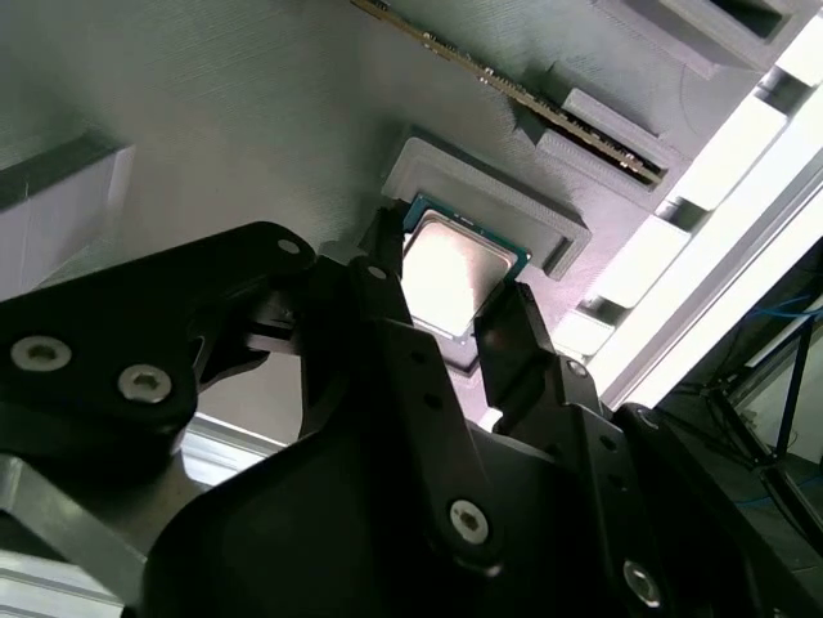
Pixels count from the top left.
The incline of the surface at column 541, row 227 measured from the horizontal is 6°.
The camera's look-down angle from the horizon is 58°.
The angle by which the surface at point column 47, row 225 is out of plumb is 1°.
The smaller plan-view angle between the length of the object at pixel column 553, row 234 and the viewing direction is 65°.
